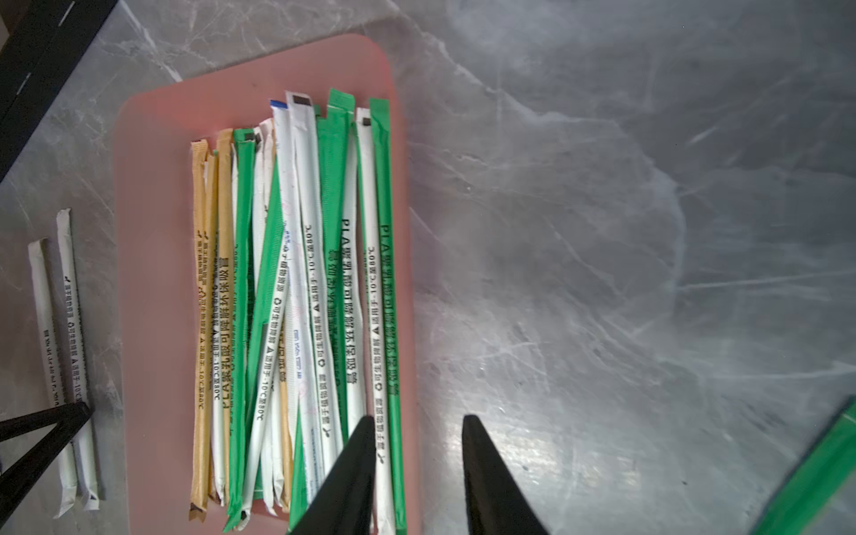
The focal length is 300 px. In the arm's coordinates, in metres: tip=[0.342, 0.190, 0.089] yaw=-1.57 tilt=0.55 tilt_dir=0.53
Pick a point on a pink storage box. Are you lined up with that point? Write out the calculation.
Pink storage box: pixel (153, 231)
Going straight down, the gripper lands at: (461, 361)
Gap right in the image ~ -0.206 m
Gap up in the image ~ 0.070 m
Image right, in the arm's axes = (cos(yaw), sin(yaw)) = (cos(-1.57), sin(-1.57)) = (0.001, -1.000)
Image up, in the arm's axes = (-sin(yaw), cos(yaw)) = (1.000, 0.001)
Move = gap right * image right + gap up * image up = -0.206 * (0.001, -1.000) + 0.070 * (1.000, 0.001) = (0.070, 0.206) m
Target = tip + move = (0.342, 0.190) + (0.070, 0.206) = (0.412, 0.396) m
Length of the move = sqrt(0.070**2 + 0.206**2) = 0.218 m
Lined up (within 0.02 m)? 0.218 >= 0.02, so no
